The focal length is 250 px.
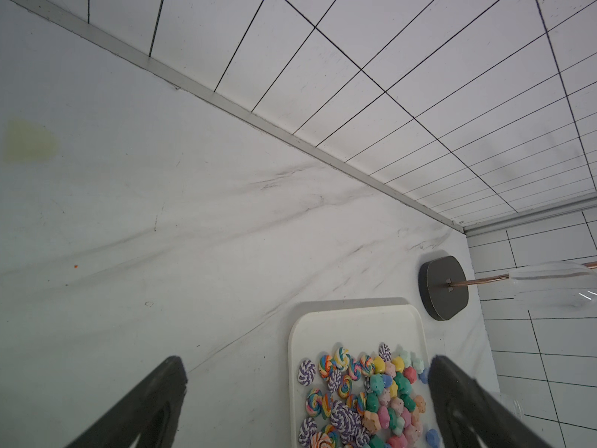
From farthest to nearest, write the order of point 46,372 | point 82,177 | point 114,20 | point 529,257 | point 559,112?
point 529,257
point 559,112
point 114,20
point 82,177
point 46,372

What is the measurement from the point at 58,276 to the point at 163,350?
0.313 ft

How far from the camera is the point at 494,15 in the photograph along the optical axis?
0.259 m

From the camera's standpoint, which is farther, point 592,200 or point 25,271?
point 592,200

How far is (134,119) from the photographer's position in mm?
257

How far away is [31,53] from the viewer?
0.717ft

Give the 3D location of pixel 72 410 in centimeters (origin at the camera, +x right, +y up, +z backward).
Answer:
(-15.8, -12.2, -17.8)

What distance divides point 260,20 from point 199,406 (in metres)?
0.356

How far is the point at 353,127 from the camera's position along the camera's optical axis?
15.69 inches

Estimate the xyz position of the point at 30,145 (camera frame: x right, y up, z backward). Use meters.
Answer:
(-0.211, 0.058, -0.202)

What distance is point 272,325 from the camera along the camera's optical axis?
0.954 ft

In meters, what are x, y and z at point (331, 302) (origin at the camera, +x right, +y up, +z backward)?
(0.048, -0.105, -0.358)

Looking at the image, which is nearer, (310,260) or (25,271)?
(25,271)

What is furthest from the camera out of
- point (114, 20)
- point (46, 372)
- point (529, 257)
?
point (529, 257)

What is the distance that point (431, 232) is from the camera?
2.067ft

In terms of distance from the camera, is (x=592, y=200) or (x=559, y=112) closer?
(x=559, y=112)

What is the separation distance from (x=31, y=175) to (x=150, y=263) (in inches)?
4.11

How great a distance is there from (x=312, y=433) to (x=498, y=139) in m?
0.507

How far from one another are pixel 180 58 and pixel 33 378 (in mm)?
308

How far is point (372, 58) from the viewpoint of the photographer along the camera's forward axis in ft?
0.984

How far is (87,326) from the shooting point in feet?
0.636

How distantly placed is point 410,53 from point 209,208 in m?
0.286

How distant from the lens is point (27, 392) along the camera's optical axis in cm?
16.7
